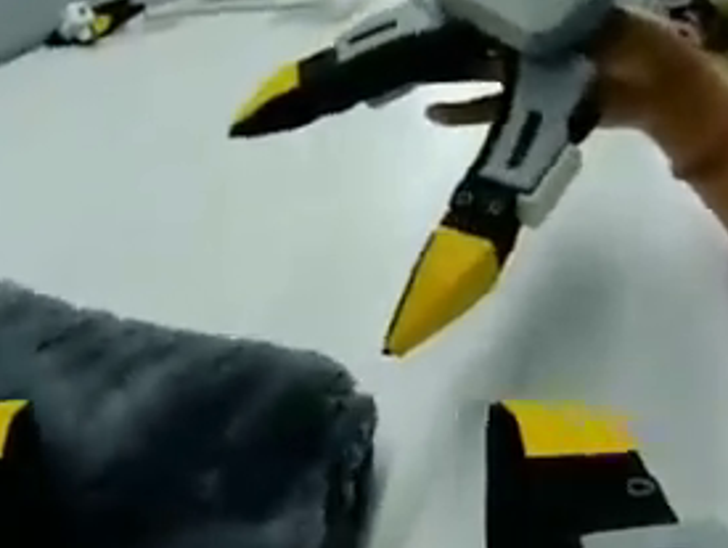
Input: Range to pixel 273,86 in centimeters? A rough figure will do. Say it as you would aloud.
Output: Twenty-seven centimetres
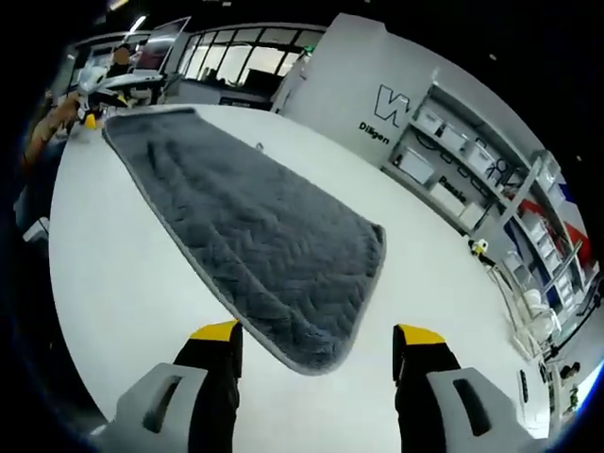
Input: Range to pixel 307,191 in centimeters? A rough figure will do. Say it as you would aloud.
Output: Thirty-seven centimetres
